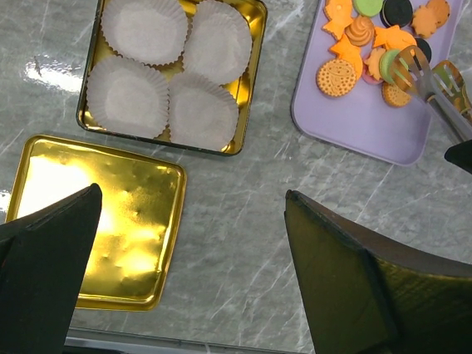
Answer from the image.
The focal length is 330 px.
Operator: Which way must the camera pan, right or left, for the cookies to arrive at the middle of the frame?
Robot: Right
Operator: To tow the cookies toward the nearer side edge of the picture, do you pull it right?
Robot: Yes
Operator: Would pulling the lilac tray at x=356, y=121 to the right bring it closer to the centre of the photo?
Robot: No
